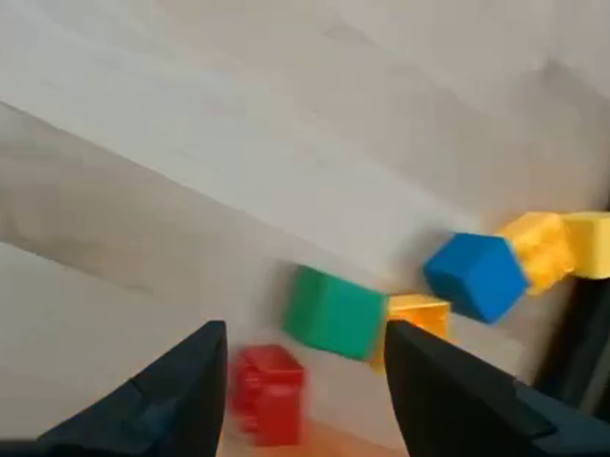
The blue block seen at x=476, y=276, as compared with the red block seen at x=267, y=373, is found further to the right in the image.
The side of the image the blue block seen at x=476, y=276 must move toward to reach the green block seen at x=333, y=320 is the left.
In image terms, the vertical direction the blue block seen at x=476, y=276 must move to reach the red block seen at x=267, y=373 is down.
